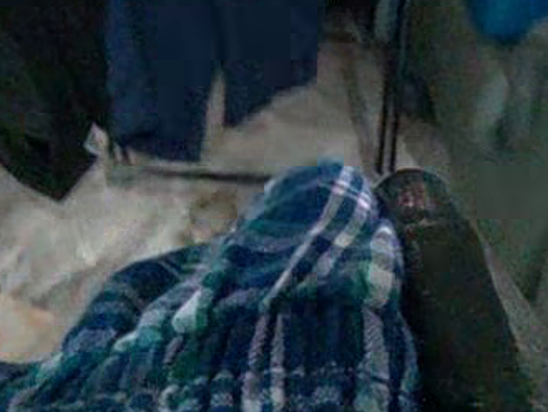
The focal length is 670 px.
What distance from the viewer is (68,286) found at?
1.155 meters

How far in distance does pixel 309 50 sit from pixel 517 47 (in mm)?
310

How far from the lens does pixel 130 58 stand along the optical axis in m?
0.741

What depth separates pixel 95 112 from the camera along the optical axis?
82.0 cm

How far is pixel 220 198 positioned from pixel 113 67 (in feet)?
2.033

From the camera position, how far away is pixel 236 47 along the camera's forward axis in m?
0.811

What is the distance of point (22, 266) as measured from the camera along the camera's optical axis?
1.187 metres

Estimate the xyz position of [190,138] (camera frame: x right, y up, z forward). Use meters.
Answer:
(-0.100, 0.082, 0.821)

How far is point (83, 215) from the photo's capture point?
4.234 ft

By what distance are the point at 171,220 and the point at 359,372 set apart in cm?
123.6

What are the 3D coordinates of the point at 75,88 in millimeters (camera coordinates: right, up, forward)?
(-231, 137, 799)

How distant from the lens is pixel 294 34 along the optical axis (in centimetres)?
87.6

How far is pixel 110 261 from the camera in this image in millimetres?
1200

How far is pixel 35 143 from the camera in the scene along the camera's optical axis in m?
0.801

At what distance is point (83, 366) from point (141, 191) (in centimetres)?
128.8

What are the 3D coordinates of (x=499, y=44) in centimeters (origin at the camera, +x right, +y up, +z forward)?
(35.2, 25.3, 102.3)

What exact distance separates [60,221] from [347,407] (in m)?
1.272
